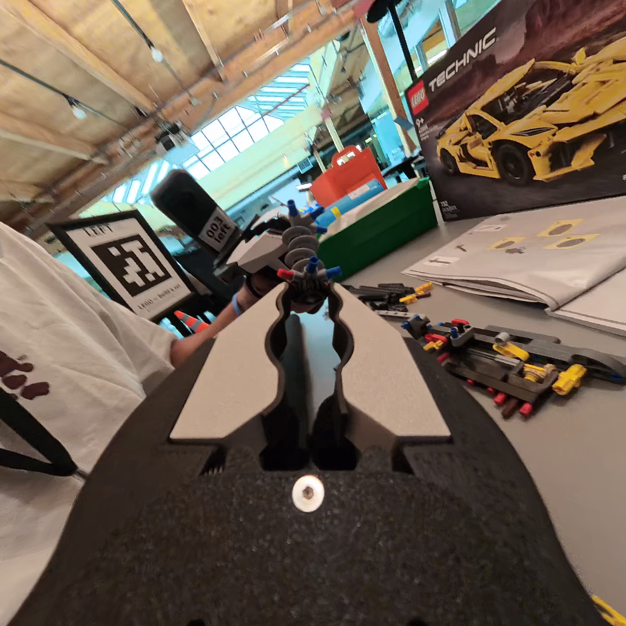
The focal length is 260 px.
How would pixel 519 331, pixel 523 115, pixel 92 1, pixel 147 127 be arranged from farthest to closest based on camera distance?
pixel 147 127
pixel 92 1
pixel 523 115
pixel 519 331

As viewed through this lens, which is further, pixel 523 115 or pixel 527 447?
pixel 523 115

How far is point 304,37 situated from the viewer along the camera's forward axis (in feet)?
13.764

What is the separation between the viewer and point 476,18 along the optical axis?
4.181 meters

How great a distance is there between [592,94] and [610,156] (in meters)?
0.072

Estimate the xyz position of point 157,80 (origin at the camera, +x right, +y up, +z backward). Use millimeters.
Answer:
(-2251, 3377, -3813)

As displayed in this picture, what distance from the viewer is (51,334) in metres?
0.259

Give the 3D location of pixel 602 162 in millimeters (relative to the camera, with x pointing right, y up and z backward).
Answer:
(348, 181, -316)

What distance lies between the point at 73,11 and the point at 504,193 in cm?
427.7

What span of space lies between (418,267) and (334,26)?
5.815 meters

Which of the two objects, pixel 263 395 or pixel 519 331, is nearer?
pixel 263 395

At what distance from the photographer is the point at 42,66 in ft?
9.161

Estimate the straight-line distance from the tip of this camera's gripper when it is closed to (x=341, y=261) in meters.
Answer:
0.447

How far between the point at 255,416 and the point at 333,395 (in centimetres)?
22.0

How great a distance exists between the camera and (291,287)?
0.140 meters

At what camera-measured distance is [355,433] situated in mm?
71

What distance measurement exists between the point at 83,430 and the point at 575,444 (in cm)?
36.8

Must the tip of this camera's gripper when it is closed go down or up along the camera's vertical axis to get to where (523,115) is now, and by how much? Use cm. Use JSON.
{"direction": "up", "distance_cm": 25.2}

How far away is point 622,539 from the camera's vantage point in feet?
0.361

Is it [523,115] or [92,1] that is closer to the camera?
[523,115]

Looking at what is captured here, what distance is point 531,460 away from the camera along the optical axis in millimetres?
149

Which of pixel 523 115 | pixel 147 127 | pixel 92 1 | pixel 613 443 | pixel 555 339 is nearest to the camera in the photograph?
pixel 613 443

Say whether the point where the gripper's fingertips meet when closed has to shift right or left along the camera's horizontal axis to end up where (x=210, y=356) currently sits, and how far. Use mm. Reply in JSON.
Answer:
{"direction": "left", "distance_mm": 33}

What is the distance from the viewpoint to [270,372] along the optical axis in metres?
0.080

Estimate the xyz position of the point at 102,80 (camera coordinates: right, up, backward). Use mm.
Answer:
(-2444, 2701, -3045)

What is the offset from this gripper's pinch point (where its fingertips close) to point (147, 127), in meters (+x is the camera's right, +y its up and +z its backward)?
(-2.692, 3.008, -4.131)

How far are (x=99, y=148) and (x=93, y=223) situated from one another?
5316 millimetres
